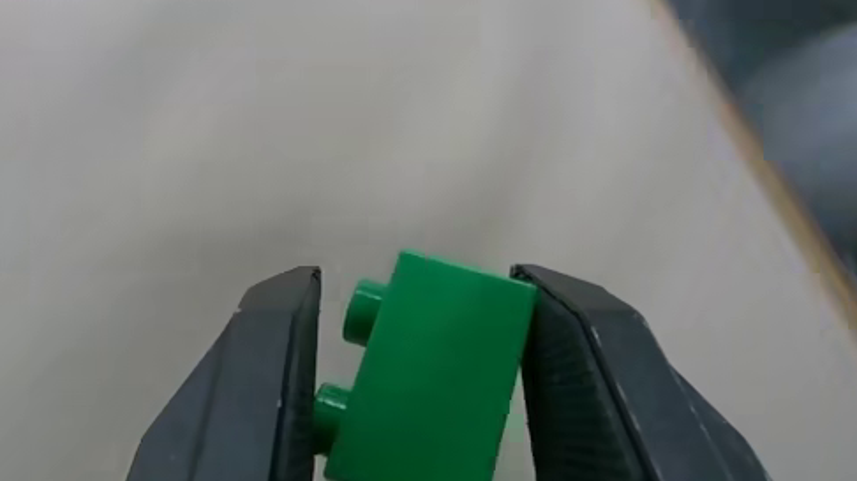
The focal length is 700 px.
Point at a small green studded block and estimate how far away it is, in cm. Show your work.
Pixel: (413, 437)
Opposite edges: (358, 371), (507, 408)
Span in the image = √((507 - 358)² + (408 - 371)²) = 154 px
Actual span ≈ 1.8 cm
Depth = focal length · actual span / span in the image = 700 · 1.8 / 154 = 8.2 cm
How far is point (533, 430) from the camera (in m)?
0.093
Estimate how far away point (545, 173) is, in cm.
14.2
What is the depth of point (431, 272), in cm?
8.8
